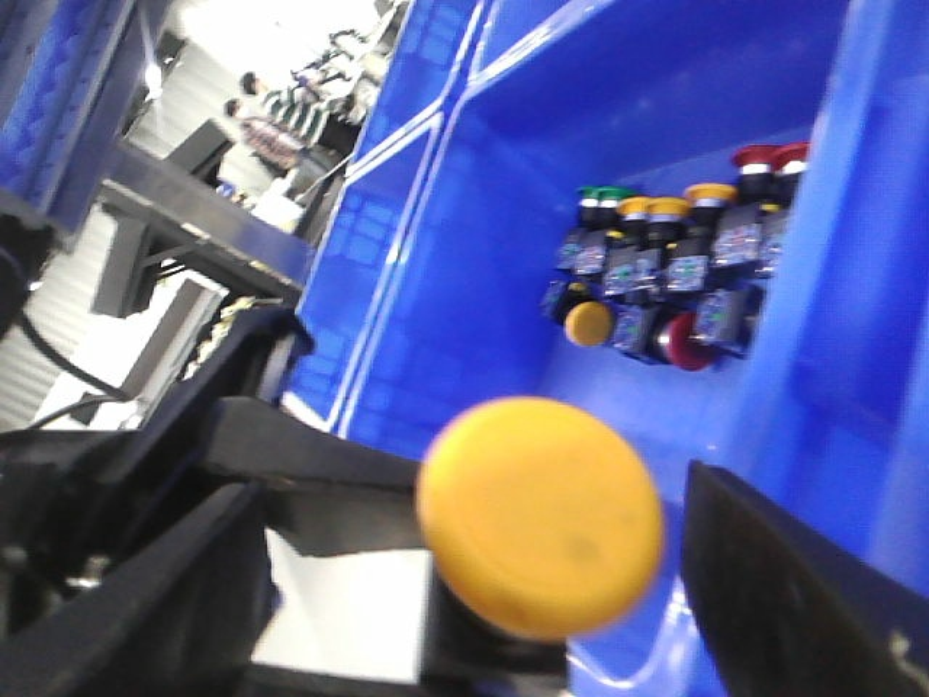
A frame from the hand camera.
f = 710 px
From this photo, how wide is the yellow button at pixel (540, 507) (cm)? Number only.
3.8
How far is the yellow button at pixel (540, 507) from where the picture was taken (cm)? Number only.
11.5
